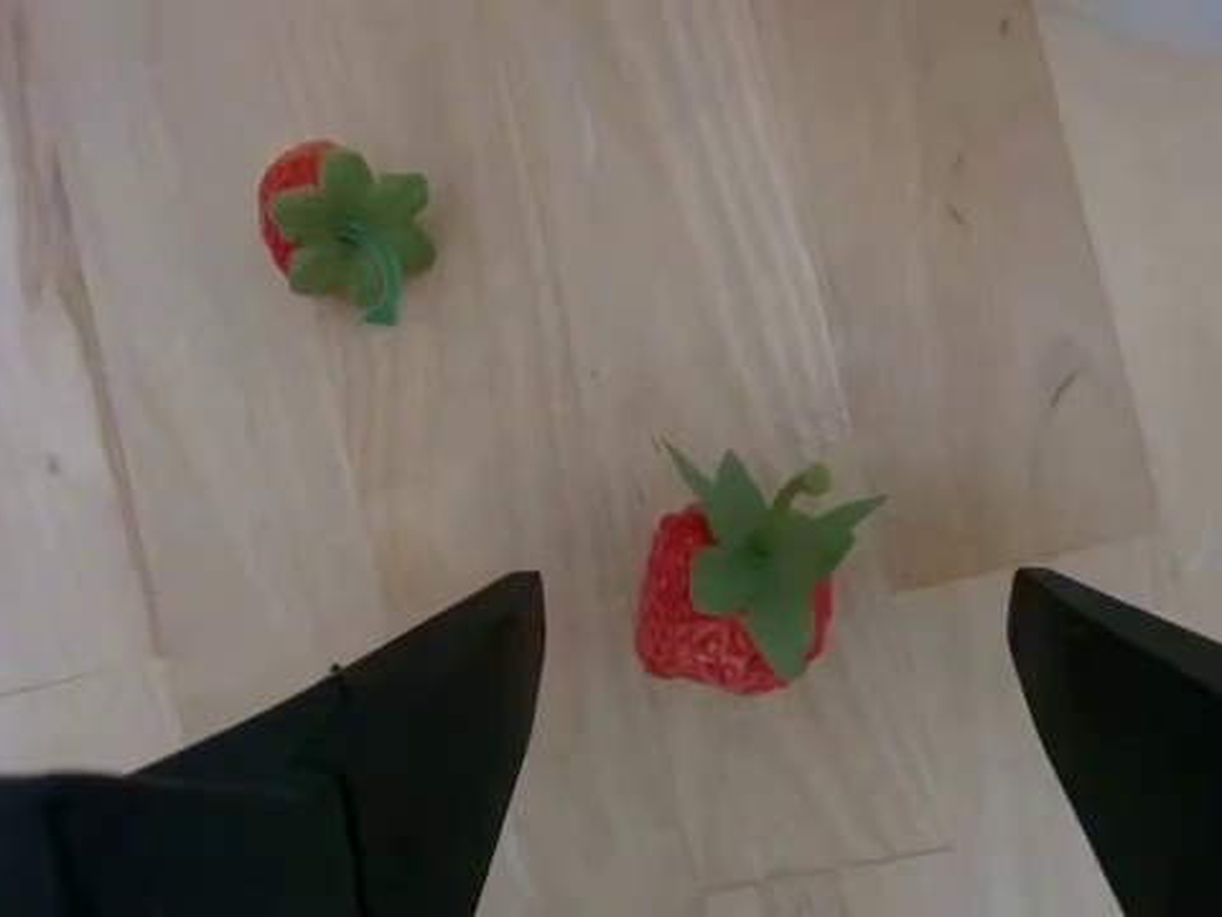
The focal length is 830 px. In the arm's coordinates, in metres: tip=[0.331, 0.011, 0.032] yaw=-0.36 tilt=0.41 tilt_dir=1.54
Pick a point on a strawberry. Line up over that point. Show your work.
Strawberry: at (719, 645)
Spot straight below the gripper: (784, 571)
Error right in the picture ≈ -0.009 m
Error up in the picture ≈ -0.010 m
Picture right, in the arm's axes = (cos(yaw), sin(yaw)) = (cos(-0.36), sin(-0.36)) = (0.936, -0.352)
Picture up, in the arm's axes = (-sin(yaw), cos(yaw)) = (0.352, 0.936)
Move = error right × picture right + error up × picture up = -0.009 × (0.936, -0.352) + (-0.010) × (0.352, 0.936) = (-0.012, -0.006) m
New position = tip + move = (0.331, 0.011) + (-0.012, -0.006) = (0.319, 0.005) m
Length of the move = √((-0.012)² + (-0.006)²) = 0.013 m
Lined up already (within 0.02 m)? 0.013 < 0.02, so yes
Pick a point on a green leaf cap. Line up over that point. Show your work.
Green leaf cap: at (344, 220)
Spot straight below the gripper: (784, 571)
Error right in the picture ≈ -0.075 m
Error up in the picture ≈ 0.061 m
Picture right, in the arm's axes = (cos(yaw), sin(yaw)) = (cos(-0.36), sin(-0.36)) = (0.936, -0.352)
Picture up, in the arm's axes = (-sin(yaw), cos(yaw)) = (0.352, 0.936)
Move = error right × picture right + error up × picture up = -0.075 × (0.936, -0.352) + 0.061 × (0.352, 0.936) = (-0.049, 0.083) m
New position = tip + move = (0.331, 0.011) + (-0.049, 0.083) = (0.282, 0.094) m
Length of the move = √((-0.049)² + 0.083²) = 0.096 m
Lined up already (within 0.02 m)? 0.096 ≥ 0.02, so no
